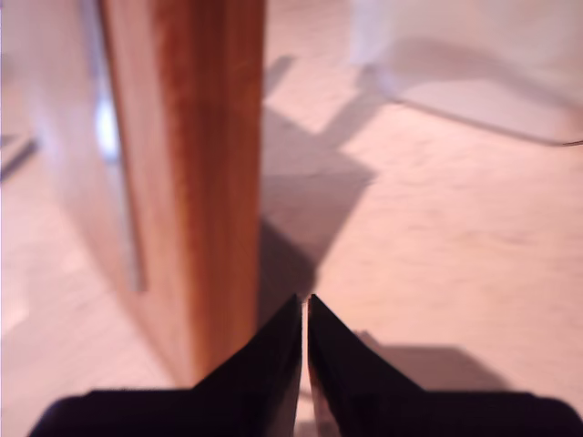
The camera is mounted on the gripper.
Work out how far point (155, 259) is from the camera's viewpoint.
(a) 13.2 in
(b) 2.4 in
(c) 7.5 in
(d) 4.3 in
c
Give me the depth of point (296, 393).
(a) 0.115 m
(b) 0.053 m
a
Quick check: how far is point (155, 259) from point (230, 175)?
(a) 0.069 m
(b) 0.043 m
a
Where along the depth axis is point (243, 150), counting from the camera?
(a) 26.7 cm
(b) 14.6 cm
b
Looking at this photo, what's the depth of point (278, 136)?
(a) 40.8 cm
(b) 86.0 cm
a
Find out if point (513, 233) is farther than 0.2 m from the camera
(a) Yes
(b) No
a
